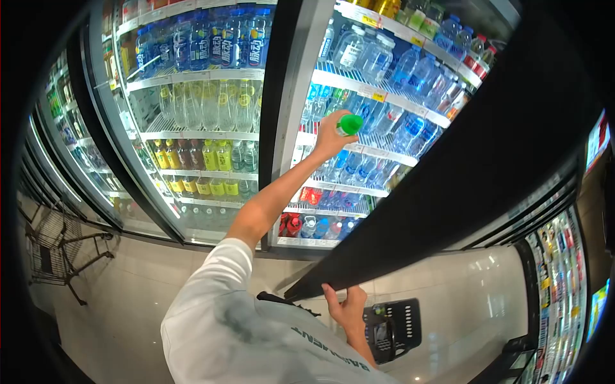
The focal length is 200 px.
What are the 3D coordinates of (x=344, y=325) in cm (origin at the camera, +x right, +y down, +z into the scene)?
(5.8, 26.0, 36.8)

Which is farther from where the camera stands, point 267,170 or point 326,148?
point 267,170

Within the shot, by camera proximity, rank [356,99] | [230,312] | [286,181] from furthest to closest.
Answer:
[356,99], [286,181], [230,312]

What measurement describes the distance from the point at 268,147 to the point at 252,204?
0.178 m

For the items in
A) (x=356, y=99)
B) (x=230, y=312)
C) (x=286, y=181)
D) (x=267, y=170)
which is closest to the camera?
(x=230, y=312)

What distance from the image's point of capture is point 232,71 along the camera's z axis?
1.407ft

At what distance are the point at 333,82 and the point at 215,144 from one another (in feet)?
1.915

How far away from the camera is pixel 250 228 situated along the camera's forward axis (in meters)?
0.384

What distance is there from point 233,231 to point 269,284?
1.429m

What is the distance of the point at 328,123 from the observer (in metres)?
0.457

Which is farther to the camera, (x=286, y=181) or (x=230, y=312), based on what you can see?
(x=286, y=181)

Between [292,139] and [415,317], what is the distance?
5.011 feet

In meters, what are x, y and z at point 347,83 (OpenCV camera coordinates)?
(0.092, -0.375, 0.509)

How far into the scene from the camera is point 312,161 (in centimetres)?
44.9

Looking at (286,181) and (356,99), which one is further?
(356,99)

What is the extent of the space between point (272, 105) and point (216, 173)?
2.056ft

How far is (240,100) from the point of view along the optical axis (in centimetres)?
55.5

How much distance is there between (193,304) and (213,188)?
94.6 centimetres

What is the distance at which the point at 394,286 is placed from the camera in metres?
1.836

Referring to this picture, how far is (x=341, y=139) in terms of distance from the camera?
1.527ft

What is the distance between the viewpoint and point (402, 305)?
1.397 meters

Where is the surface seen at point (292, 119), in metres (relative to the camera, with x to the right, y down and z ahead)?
(-0.063, -0.222, 0.469)

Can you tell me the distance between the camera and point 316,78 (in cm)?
49.7
